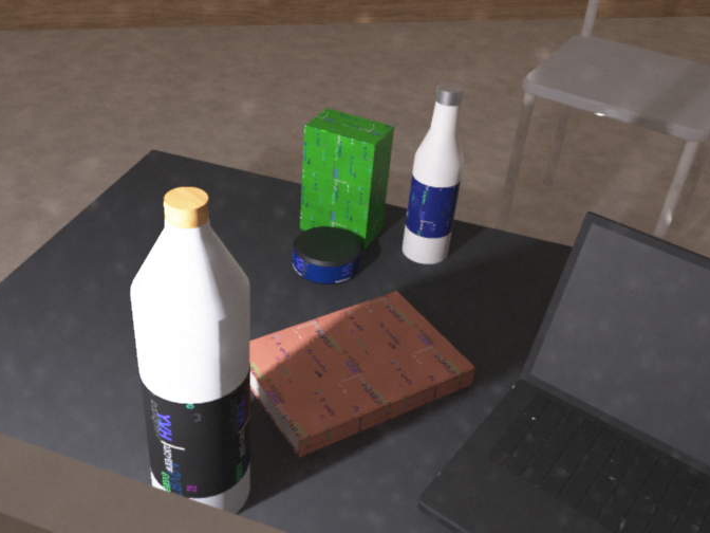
Question: Estimate how far from the lens the bottle seen at column 435, row 181 is. In centimetres, please. A rough figure will do. Use a full sentence.
Answer: The depth of the bottle seen at column 435, row 181 is 97 cm.

Question: How much distance lies between pixel column 587, row 309 and the bottle seen at column 435, row 181, point to point? In centimetres, please. A rough figure will do. Use a full sentence.
Answer: Measured in 3D, the distance from pixel column 587, row 309 to the bottle seen at column 435, row 181 is 25 cm.

Question: How much is the distance from the book seen at column 353, row 371 to pixel column 300, row 385? In centimetres, please. A rough figure will do. Use a full sentence.
Answer: The direct distance between the book seen at column 353, row 371 and pixel column 300, row 385 works out to 6 cm.

Question: Distance between pixel column 384, row 107 and the box seen at column 346, row 173 please
In centimetres, please. A rough figure will do. Use a full sentence.
Answer: The box seen at column 346, row 173 lies at a distance from pixel column 384, row 107 of about 186 cm.

Question: Next, the distance between pixel column 673, row 328 and pixel column 144, row 334. In centimetres, please. A rough figure will do. Use a full sentence.
Answer: The vector from pixel column 673, row 328 to pixel column 144, row 334 has a length of 50 cm.

Question: Distance between pixel column 604, row 316 and pixel column 405, row 203 please
In centimetres, please. A rough figure will do. Use a full sentence.
Answer: The real-world distance between pixel column 604, row 316 and pixel column 405, row 203 is approximately 152 cm.

Question: the camera and the book seen at column 353, row 371 less than 40 cm apart? True or false?
Answer: false

